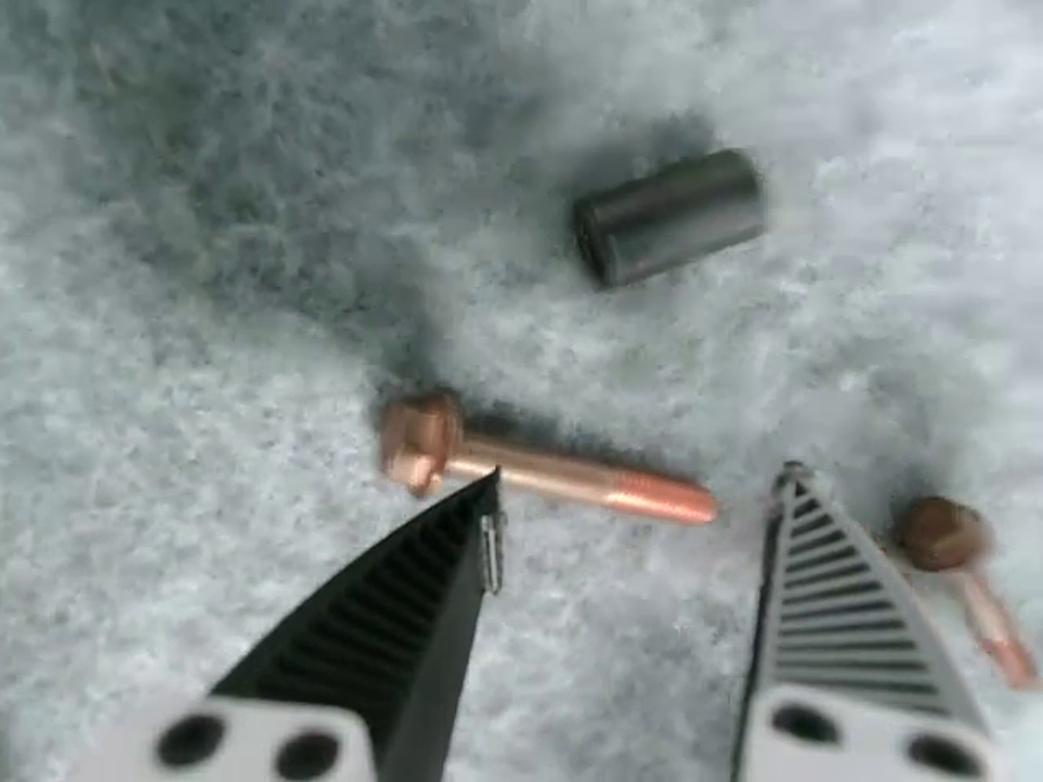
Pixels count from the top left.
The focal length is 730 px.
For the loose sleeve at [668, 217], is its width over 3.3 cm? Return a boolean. False
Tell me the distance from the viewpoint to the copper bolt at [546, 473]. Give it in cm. Approximately 14.6 cm.
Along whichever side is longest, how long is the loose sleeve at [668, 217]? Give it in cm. Approximately 3.6 cm.
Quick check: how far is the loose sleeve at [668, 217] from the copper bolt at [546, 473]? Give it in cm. Approximately 5.4 cm.
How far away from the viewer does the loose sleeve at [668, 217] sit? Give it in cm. Approximately 13.5 cm.
